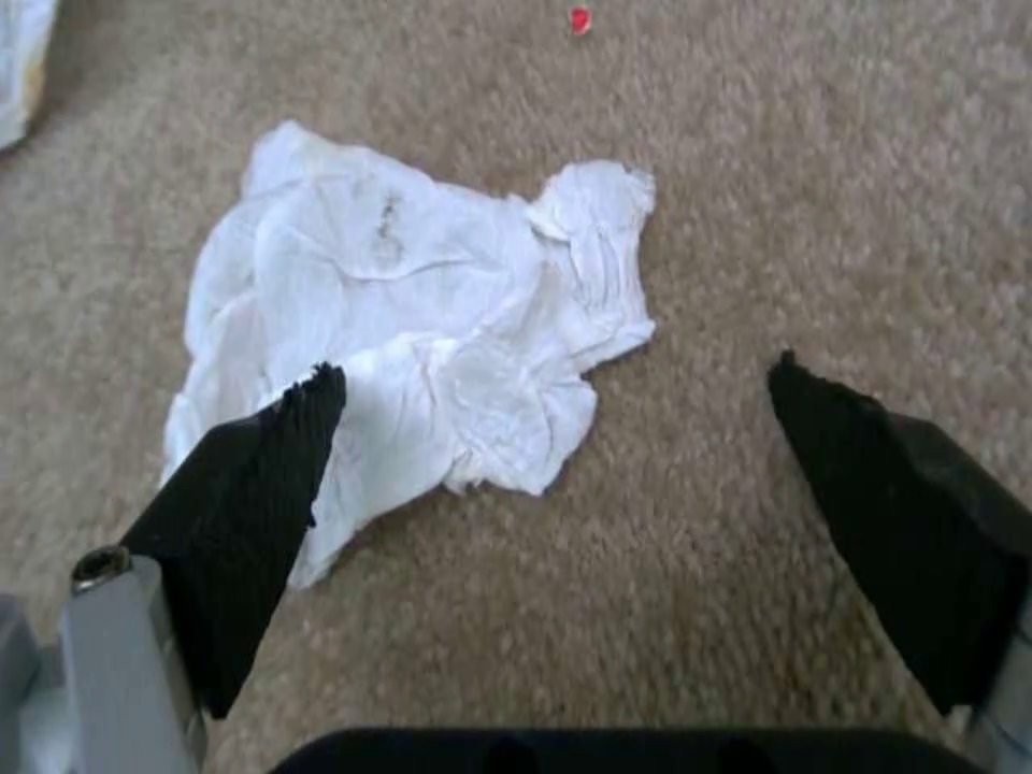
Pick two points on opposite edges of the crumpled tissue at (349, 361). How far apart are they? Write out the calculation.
True span ≈ 10.7 cm
Endpoints: (184, 341), (596, 393)
Span in the image = sqrt((596 - 184)^2 + (393 - 341)^2) = 415 px
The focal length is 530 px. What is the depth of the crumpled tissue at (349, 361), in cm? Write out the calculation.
Depth = focal length * true span / span in the image = 530 * 10.7 / 415 = 13.7 cm
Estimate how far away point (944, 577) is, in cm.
7.7
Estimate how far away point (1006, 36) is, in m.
0.120
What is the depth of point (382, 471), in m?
0.119
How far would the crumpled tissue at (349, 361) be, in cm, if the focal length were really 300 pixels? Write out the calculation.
Depth = focal length * true span / span in the image = 300 * 10.7 / 415 = 7.7 cm
